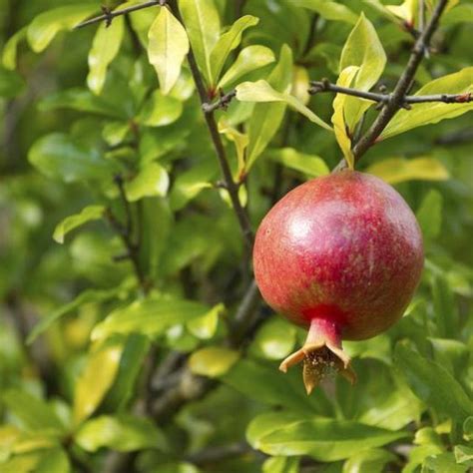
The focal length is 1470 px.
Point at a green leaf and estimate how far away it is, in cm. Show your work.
Pixel: (314, 436)
Edges: (246, 434), (404, 436)
Apparent span = √((404 - 246)² + (436 - 434)²) = 158 px
True span ≈ 8.2 cm
Depth = focal length × true span / apparent span = 1470 × 8.2 / 158 = 76.3 cm
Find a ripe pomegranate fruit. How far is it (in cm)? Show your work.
Pixel: (337, 265)
Edges: (309, 391), (357, 172)
Apparent span = √((357 - 309)² + (391 - 172)²) = 224 px
True span ≈ 9.7 cm
Depth = focal length × true span / apparent span = 1470 × 9.7 / 224 = 63.7 cm
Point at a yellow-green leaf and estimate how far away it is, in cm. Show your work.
Pixel: (367, 64)
Edges: (351, 132), (363, 14)
Apparent span = √((363 - 351)² + (132 - 14)²) = 119 px
True span ≈ 5.5 cm
Depth = focal length × true span / apparent span = 1470 × 5.5 / 119 = 67.9 cm
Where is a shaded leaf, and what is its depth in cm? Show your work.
Pixel: (119, 434)
Edges: (76, 433), (163, 435)
Apparent span = √((163 - 76)² + (435 - 433)²) = 87 px
True span ≈ 5.2 cm
Depth = focal length × true span / apparent span = 1470 × 5.2 / 87 = 87.9 cm
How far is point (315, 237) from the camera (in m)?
0.625
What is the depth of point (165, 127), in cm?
83.4
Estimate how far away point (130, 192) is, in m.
0.810
